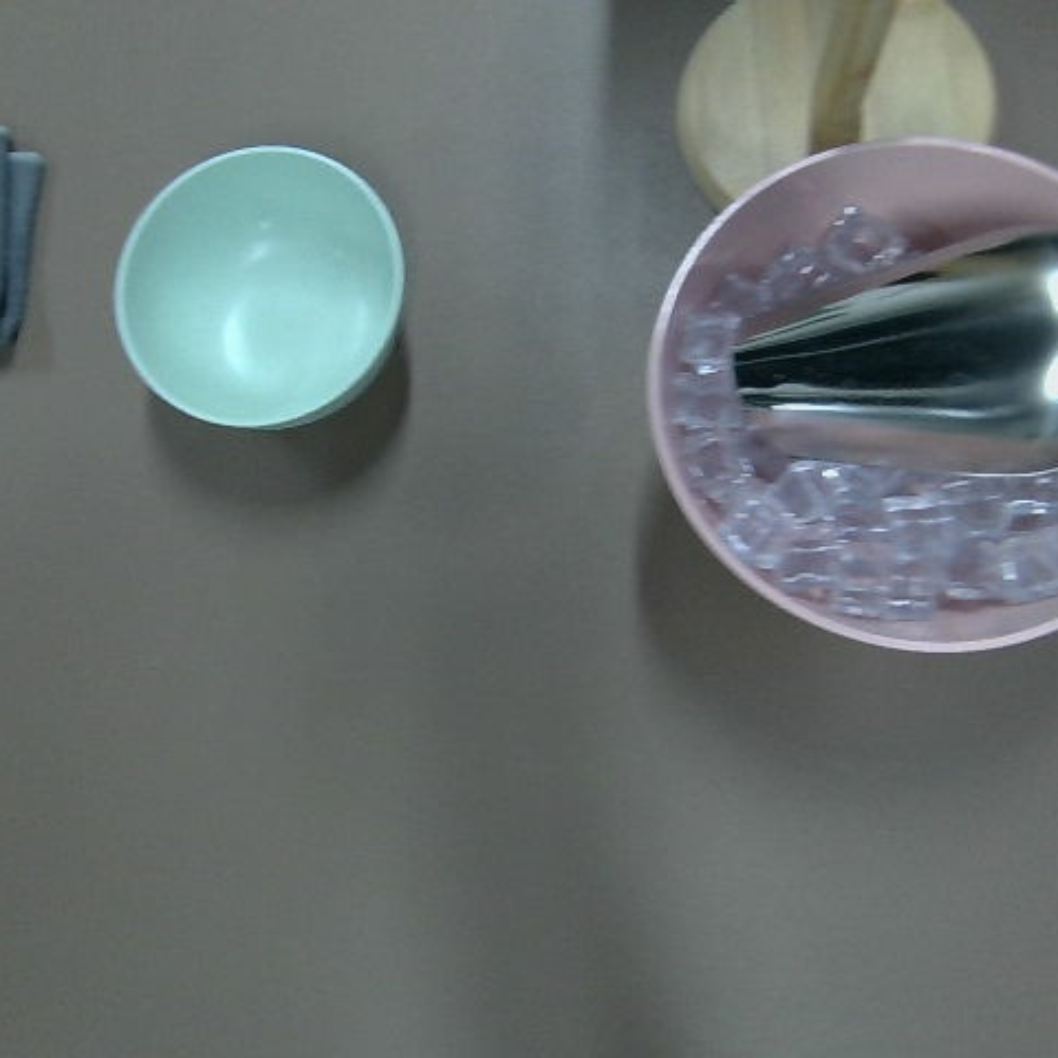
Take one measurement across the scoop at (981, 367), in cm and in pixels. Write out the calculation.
Physical size ≈ 8.5 cm
Opposite edges: (950, 249), (1009, 473)
Size in the image = √((1009 - 950)² + (473 - 249)²) = 232 px
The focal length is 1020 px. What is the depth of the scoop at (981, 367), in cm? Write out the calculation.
Depth = focal length × physical size / size in the image = 1020 × 8.5 / 232 = 37.4 cm
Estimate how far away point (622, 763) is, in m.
0.455
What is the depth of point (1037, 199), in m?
0.392
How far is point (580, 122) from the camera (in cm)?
51.4
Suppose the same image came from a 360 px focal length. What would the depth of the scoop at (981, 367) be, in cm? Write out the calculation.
Depth = focal length × physical size / size in the image = 360 × 8.5 / 232 = 13.2 cm
